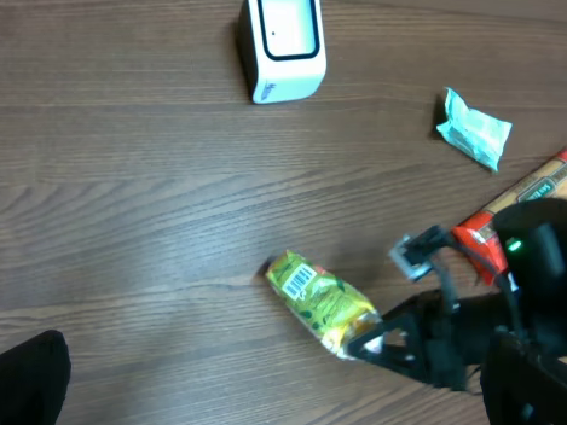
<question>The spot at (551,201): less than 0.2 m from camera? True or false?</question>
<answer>False.</answer>
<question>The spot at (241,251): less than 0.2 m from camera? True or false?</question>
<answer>False.</answer>
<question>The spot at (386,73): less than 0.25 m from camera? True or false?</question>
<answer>False.</answer>
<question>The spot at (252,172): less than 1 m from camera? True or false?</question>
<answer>True.</answer>
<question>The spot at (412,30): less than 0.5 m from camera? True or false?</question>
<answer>False.</answer>
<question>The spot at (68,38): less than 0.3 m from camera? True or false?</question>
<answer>False.</answer>
